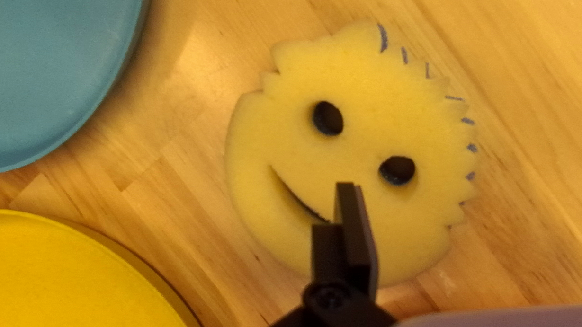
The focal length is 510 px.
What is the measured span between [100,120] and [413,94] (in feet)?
0.541

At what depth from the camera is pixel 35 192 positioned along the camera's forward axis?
293mm

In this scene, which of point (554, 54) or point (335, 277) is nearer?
point (335, 277)

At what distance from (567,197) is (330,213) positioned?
0.099 meters

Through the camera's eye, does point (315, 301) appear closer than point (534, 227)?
Yes

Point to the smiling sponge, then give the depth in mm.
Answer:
(362,80), 202 mm

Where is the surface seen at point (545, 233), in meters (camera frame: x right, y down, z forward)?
(0.110, 0.030, 0.216)

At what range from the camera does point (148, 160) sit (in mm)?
267

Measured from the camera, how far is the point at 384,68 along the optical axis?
198 millimetres

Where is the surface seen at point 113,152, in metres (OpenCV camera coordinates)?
(-0.094, -0.006, 0.272)

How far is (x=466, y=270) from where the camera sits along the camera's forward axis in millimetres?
229

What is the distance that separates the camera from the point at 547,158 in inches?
8.26

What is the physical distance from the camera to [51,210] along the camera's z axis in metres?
0.293

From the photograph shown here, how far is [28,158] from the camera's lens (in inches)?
10.26

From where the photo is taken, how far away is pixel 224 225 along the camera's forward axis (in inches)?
10.29

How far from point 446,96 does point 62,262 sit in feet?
0.763

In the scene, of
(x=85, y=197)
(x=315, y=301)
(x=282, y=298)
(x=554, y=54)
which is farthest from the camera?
(x=85, y=197)
